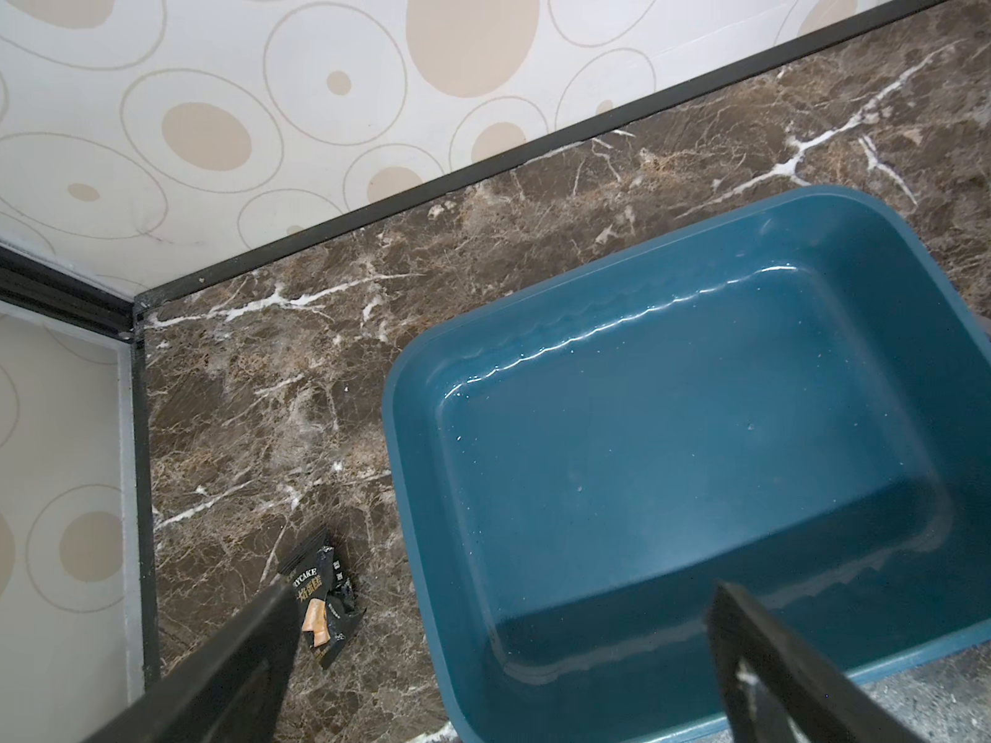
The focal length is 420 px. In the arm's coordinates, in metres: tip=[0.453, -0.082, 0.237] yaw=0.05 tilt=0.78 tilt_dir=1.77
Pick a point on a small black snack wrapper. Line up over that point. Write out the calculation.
Small black snack wrapper: at (330, 612)
Where the gripper would land: (549, 538)
Gap right in the picture ~ -0.154 m
Gap up in the picture ~ -0.045 m
Picture right, in the arm's axes = (cos(yaw), sin(yaw)) = (cos(0.05), sin(0.05)) = (0.999, 0.050)
Picture up, in the arm's axes = (-sin(yaw), cos(yaw)) = (-0.050, 0.999)
Move = gap right * picture right + gap up * picture up = -0.154 * (0.999, 0.050) + (-0.045) * (-0.050, 0.999) = (-0.152, -0.053) m
Target = tip + move = (0.453, -0.082) + (-0.152, -0.053) = (0.301, -0.135) m
Distance to move = sqrt((-0.152)**2 + (-0.053)**2) = 0.161 m
Lined up before moving (within 0.02 m)? 0.161 >= 0.02, so no
